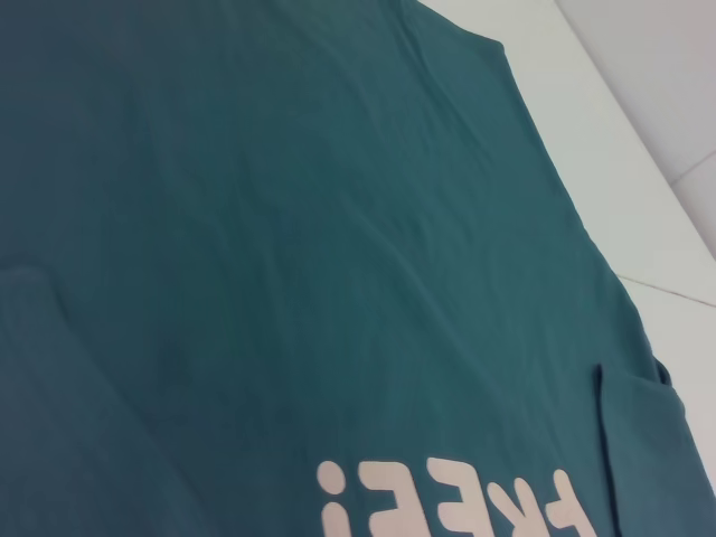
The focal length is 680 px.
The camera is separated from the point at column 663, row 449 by 44 centimetres.
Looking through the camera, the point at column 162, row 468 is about 23 centimetres away.
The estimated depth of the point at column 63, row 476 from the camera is 20 centimetres.
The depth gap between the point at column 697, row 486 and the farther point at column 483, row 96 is 19 centimetres.
